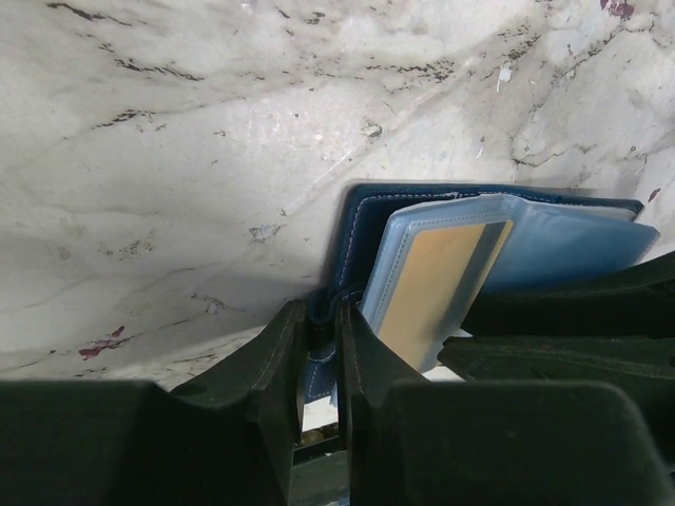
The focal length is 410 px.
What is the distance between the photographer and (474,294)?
184 millimetres

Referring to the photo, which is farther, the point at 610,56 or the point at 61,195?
the point at 610,56

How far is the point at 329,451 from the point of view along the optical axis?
0.775 feet

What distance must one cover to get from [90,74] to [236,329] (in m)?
0.088

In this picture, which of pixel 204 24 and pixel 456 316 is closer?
pixel 204 24

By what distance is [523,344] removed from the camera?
15.7 centimetres

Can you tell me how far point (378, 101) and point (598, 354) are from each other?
0.372 ft

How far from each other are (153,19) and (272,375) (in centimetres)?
7.7

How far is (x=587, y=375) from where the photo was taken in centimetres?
14.2

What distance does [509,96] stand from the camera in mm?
144

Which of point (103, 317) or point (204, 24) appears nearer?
point (204, 24)

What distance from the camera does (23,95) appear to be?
8.1cm

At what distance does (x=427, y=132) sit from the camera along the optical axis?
13.6 cm

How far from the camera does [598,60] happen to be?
156mm

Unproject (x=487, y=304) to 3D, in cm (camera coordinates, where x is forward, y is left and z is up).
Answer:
(18.7, -6.7, -2.1)

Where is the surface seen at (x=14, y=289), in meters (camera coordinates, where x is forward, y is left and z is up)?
(0.101, 0.081, -0.008)

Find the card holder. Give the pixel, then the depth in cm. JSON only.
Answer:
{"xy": [575, 248], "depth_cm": 18.4}

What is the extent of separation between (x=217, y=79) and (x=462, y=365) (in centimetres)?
13.5
